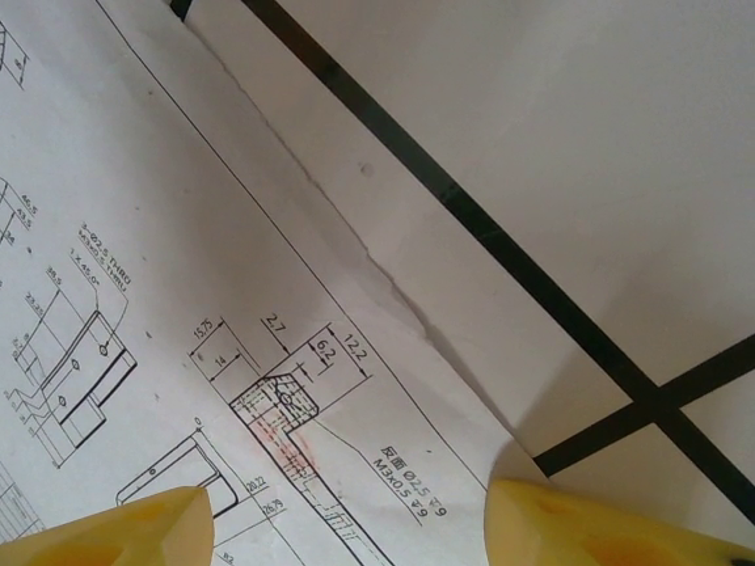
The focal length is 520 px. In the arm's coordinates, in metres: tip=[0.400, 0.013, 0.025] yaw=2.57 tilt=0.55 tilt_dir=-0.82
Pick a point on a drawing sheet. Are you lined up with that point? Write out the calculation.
Drawing sheet: pixel (154, 315)
Spot straight below the gripper: (377, 474)
Offset right in the picture ≈ -0.056 m
Offset up in the picture ≈ 0.026 m
Picture right, in the arm's axes = (cos(yaw), sin(yaw)) = (cos(2.57), sin(2.57)) = (-0.841, 0.541)
Picture up, in the arm's axes = (-sin(yaw), cos(yaw)) = (-0.541, -0.841)
Move = offset right × picture right + offset up × picture up = -0.056 × (-0.841, 0.541) + 0.026 × (-0.541, -0.841) = (0.033, -0.052) m
Target = tip + move = (0.400, 0.013) + (0.033, -0.052) = (0.433, -0.039) m
Length of the move = √(0.033² + (-0.052)²) = 0.062 m
Lined up (within 0.02 m)? 0.062 ≥ 0.02, so no
